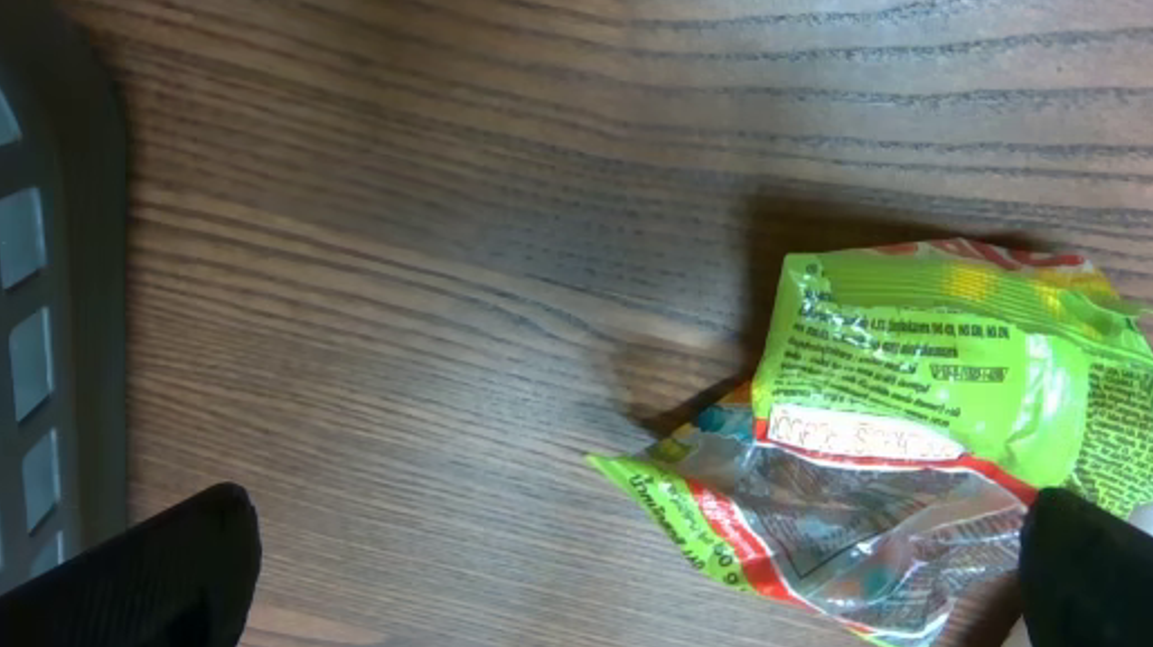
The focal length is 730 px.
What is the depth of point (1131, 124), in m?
0.186
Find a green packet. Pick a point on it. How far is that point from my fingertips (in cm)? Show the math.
Where the fingertips would meet: pixel (621, 528), depth ≈ 9.5 cm
Green packet: pixel (963, 388), depth ≈ 16.0 cm
Ahead = object depth - fingertip depth = 16.0 - 9.5 = 6.5 cm
Right of the fingertips ≈ 7.5 cm
Down from the fingertips ≈ -0.8 cm
Distance = sqrt(ahead^2 + right^2 + down^2) = sqrt(6.5^2 + 7.5^2 + (-0.8)^2) = 10.0 cm
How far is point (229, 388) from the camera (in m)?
0.240
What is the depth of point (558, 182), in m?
0.203
